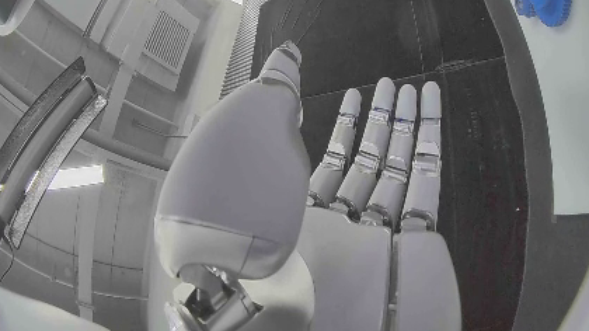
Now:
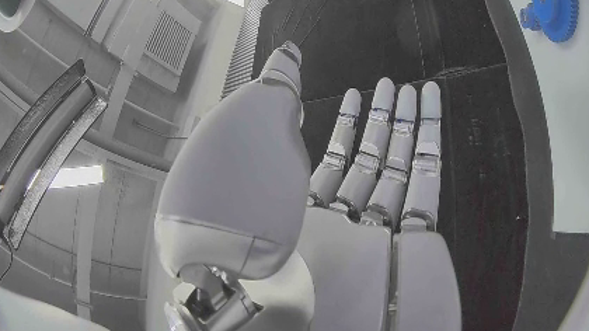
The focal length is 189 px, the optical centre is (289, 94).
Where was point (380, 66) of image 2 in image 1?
[379, 63]
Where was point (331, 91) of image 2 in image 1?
[330, 88]
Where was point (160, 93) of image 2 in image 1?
[159, 92]
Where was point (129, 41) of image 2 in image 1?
[128, 41]
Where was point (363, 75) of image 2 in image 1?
[363, 72]
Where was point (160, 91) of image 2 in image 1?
[159, 91]
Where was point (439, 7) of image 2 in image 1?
[437, 2]
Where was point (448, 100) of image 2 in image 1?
[447, 94]
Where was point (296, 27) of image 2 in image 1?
[295, 24]
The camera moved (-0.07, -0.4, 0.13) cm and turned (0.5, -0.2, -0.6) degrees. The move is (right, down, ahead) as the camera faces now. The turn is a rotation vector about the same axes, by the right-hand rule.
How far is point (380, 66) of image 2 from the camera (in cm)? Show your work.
In image 1: (379, 63)
Lens distortion: too large to triangulate
Depth: about 69.9 cm
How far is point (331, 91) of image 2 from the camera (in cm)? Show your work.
In image 1: (330, 88)
Lens distortion: small
With the camera's turn undone = (330, 88) rotated by (-0.5, 0.2, 0.6) degrees = (331, 90)
Shift in y = 90 - 91 = -1 px, too small to triangulate
Depth: about 80.5 cm
